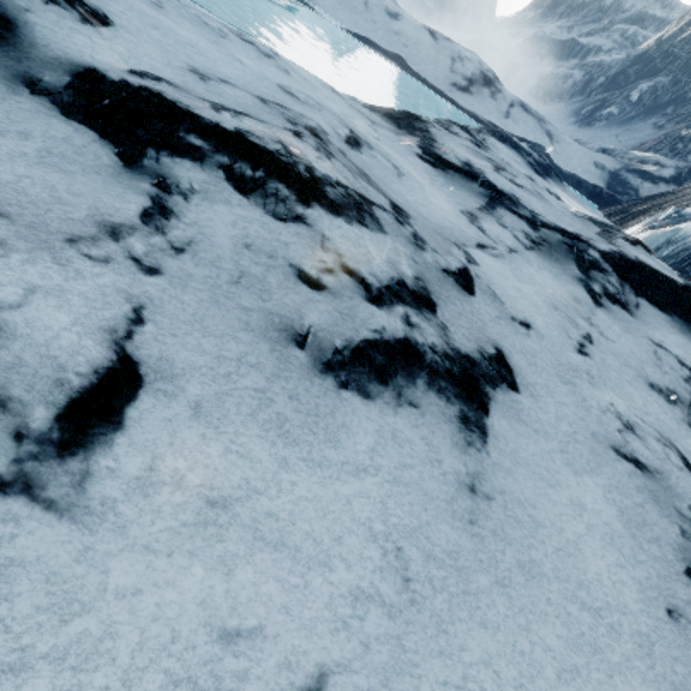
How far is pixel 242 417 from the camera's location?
113 inches

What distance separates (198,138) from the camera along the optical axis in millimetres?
4545

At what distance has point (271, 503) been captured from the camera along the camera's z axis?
2.61m

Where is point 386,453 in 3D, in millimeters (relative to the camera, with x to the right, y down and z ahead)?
(230, 677, 3480)

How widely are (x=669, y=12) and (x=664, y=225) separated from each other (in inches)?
3213

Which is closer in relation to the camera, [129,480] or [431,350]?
[129,480]

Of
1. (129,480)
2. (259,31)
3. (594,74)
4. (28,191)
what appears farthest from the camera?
(594,74)

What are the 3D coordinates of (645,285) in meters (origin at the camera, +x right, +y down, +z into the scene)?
(5.55, -1.12, 11.33)

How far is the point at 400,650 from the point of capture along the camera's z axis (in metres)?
2.51

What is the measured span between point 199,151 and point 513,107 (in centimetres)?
4193

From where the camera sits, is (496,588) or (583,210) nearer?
(496,588)

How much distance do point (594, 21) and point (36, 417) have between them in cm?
10036

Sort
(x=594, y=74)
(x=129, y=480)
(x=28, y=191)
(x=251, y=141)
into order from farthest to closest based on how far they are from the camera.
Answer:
(x=594, y=74), (x=251, y=141), (x=28, y=191), (x=129, y=480)

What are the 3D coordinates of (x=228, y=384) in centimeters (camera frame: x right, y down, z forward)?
(-66, 22, 297)

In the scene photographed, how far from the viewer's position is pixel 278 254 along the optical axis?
4131mm

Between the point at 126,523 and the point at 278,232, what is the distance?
9.19ft

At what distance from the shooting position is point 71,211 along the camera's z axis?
3.16 meters

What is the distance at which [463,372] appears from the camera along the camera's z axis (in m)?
4.89

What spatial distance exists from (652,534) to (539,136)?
41345 mm

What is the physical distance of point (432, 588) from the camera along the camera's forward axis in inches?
115

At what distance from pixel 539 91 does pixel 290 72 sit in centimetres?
6325

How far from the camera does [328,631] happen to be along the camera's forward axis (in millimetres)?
2326
